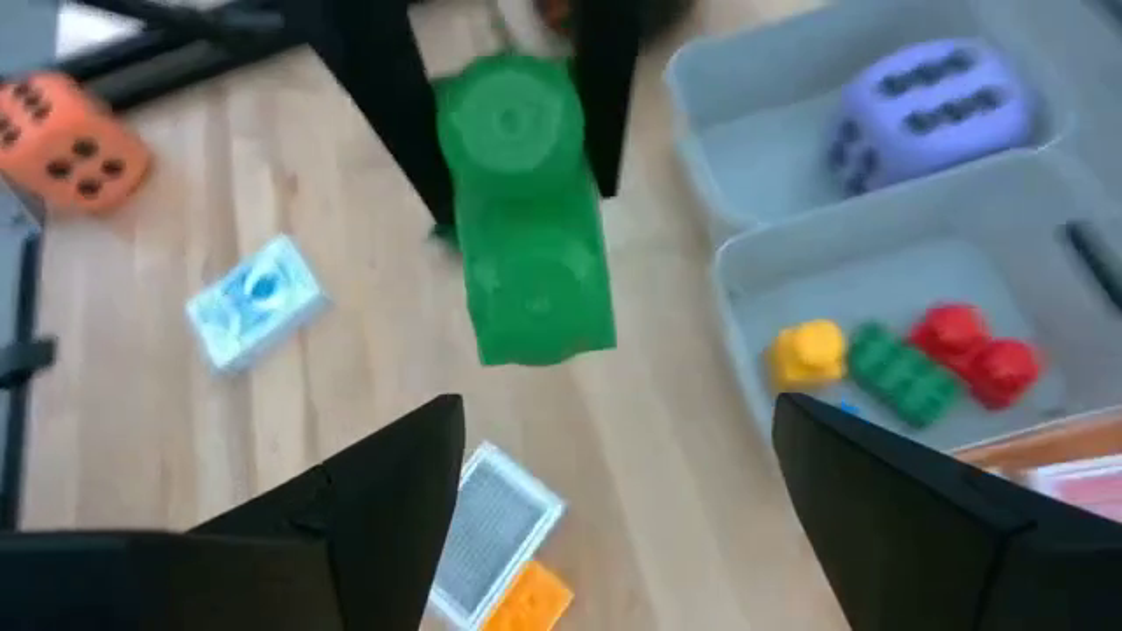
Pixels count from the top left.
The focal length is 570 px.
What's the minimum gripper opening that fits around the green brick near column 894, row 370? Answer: 3.5 centimetres
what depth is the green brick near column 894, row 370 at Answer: 32.4 centimetres
